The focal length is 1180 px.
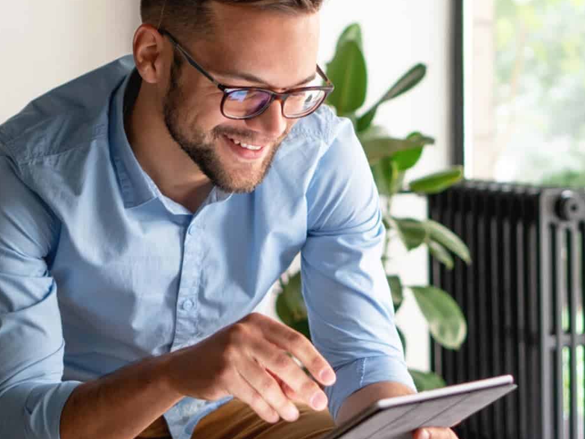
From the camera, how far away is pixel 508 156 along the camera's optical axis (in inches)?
140

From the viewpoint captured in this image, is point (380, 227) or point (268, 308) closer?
point (380, 227)

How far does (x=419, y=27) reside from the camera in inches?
136

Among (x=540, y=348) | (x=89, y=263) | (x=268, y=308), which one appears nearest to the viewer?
(x=89, y=263)

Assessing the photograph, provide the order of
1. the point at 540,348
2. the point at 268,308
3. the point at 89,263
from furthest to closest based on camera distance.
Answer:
the point at 268,308 > the point at 540,348 > the point at 89,263

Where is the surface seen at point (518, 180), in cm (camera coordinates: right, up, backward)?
(69, 12, -356)

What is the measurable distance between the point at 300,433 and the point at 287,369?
425mm

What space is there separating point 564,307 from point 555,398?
23cm

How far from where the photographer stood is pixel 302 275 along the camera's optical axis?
1695mm

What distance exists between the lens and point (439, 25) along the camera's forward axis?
348cm

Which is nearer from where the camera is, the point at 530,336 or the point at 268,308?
the point at 530,336

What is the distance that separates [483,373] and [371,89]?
0.88 meters

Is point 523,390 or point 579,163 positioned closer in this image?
point 523,390

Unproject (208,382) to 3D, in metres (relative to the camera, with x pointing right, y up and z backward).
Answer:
(-0.09, -0.17, -1.22)

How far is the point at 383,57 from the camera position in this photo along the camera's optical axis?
3410 mm

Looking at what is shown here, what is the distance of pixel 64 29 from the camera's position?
355cm

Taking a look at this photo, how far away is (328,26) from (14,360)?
2064mm

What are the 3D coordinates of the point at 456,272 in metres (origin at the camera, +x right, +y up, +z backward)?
(0.44, -0.14, -3.16)

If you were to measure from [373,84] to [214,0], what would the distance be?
1.94 meters

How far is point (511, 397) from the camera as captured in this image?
293 cm

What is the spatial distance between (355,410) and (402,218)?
1.35 metres

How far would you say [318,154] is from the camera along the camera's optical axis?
165cm

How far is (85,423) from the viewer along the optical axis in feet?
4.37
